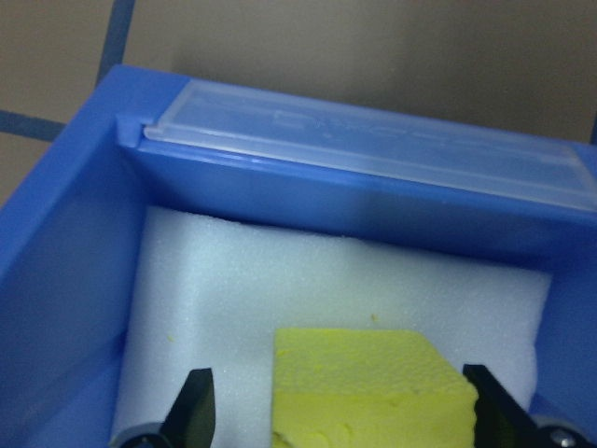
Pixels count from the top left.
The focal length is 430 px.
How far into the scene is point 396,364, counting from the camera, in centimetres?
14.1 cm
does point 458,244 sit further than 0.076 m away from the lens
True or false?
true
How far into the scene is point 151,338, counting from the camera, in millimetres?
173 mm
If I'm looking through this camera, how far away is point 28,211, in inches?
4.3 in
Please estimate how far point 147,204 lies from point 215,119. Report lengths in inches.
2.0 in
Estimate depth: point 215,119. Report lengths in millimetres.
144 mm
